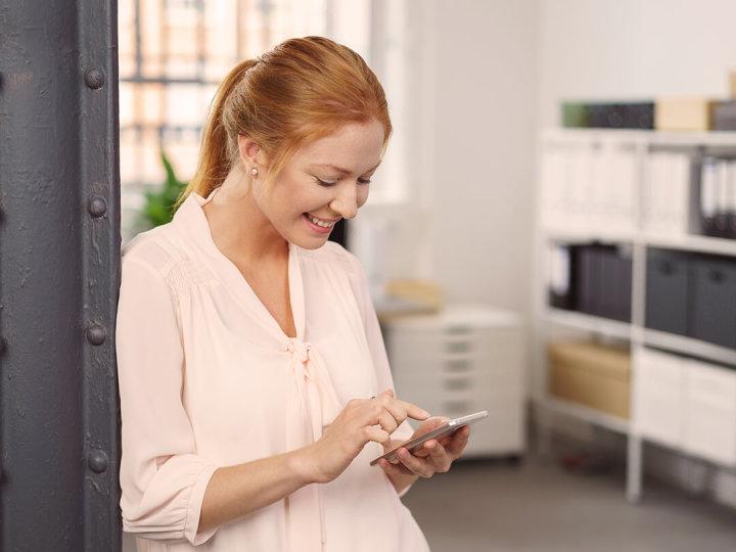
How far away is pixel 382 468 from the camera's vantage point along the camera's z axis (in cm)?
146

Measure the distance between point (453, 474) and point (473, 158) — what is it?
1.59m

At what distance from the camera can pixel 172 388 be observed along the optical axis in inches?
48.5

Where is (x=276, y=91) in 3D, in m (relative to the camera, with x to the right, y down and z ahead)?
(-0.10, -0.21, 1.35)

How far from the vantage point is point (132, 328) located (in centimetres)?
114

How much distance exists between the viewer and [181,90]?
216 inches

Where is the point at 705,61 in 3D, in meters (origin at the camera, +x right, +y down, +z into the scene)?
(1.33, -0.84, 4.78)

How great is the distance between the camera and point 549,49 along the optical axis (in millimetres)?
5806

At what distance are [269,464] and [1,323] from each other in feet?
1.12

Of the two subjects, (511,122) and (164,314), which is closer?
(164,314)

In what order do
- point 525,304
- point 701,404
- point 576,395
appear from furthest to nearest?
1. point 525,304
2. point 576,395
3. point 701,404

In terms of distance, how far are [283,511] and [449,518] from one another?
126 inches

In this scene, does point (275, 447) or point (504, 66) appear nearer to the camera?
point (275, 447)

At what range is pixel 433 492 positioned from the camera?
15.8 feet

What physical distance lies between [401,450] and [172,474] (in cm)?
28

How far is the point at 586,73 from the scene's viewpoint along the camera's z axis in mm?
5545

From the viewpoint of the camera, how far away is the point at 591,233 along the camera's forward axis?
490 cm

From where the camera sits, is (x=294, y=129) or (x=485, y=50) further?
(x=485, y=50)

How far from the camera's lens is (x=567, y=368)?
201 inches

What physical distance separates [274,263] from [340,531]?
1.09ft

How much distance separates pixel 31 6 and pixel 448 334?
4.09 m

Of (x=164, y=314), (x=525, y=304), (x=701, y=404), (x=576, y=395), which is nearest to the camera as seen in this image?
(x=164, y=314)

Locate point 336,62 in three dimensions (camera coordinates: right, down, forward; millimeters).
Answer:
(-35, -239, 1348)
